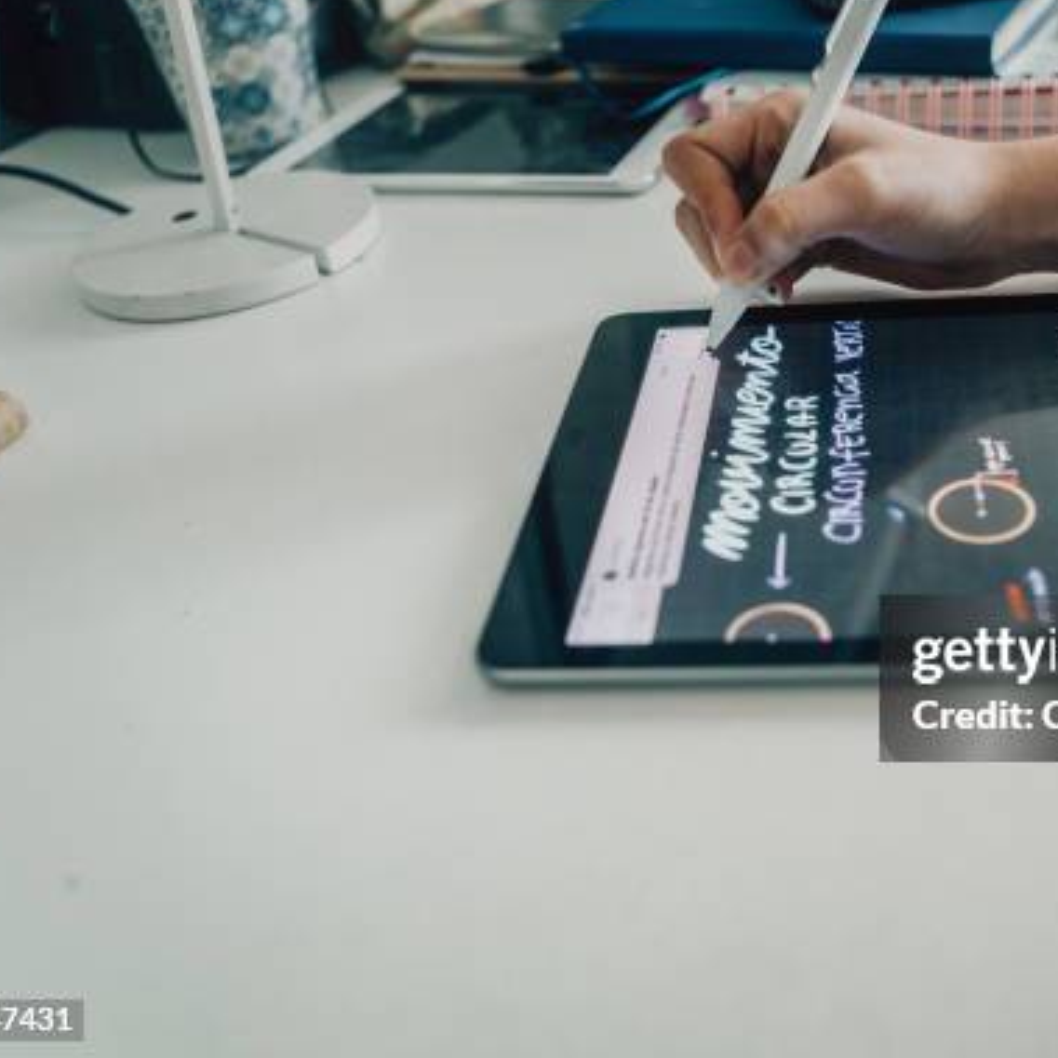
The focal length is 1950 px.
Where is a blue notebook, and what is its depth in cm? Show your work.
Pixel: (780, 20)
Opposite edges: (584, 15), (1037, 32)
Apparent size = √((1037 - 584)² + (32 - 15)²) = 453 px
Physical size ≈ 18.1 cm
Depth = focal length × physical size / apparent size = 1950 × 18.1 / 453 = 77.9 cm
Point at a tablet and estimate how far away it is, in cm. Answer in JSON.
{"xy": [975, 473], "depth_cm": 50.5}
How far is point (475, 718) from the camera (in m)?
0.46
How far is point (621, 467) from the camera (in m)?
0.53
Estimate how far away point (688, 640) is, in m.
0.47
